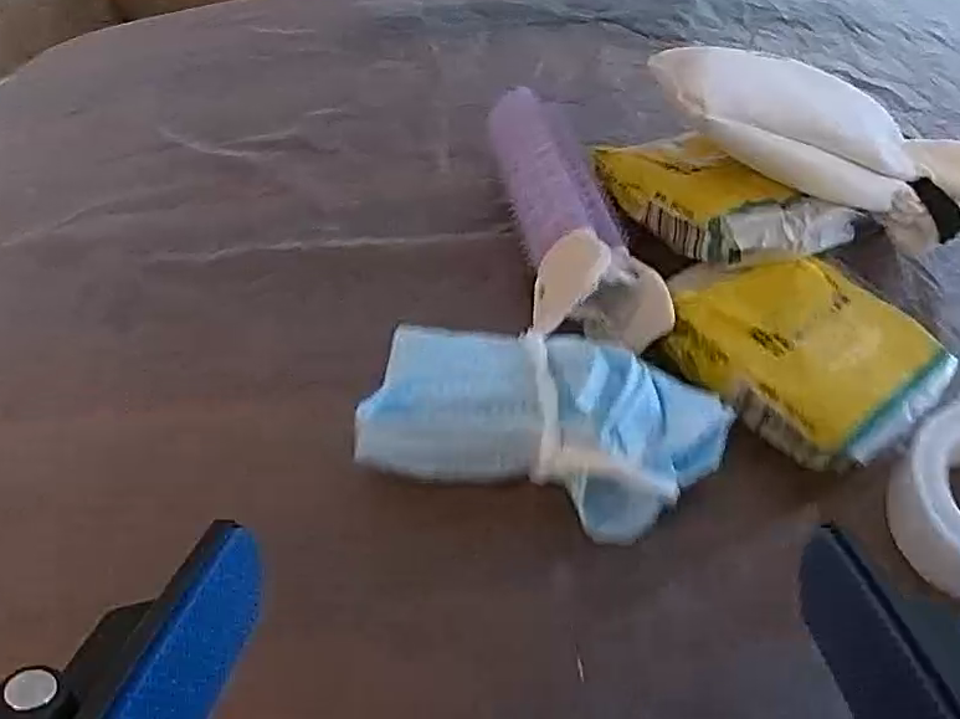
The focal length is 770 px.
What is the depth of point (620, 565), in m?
0.162
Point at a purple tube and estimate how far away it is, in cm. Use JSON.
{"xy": [543, 165], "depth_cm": 21.4}
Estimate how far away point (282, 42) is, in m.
0.324
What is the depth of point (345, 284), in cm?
21.8
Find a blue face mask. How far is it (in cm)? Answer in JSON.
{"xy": [467, 406], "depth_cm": 16.2}
